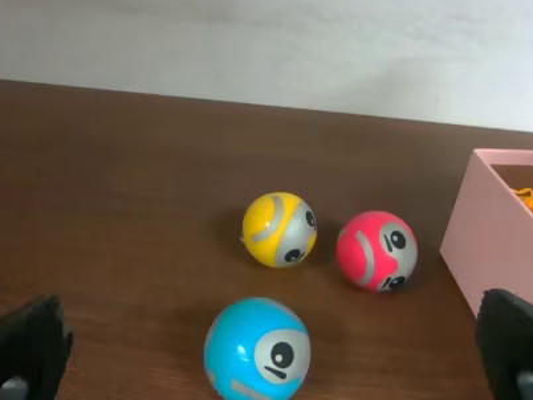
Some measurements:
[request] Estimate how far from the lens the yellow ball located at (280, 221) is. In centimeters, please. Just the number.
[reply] 31.9
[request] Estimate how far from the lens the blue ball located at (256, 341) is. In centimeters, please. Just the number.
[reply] 22.0
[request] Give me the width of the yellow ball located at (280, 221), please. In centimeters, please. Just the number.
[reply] 5.6
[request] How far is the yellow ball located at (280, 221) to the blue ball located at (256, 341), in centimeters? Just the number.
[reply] 11.1
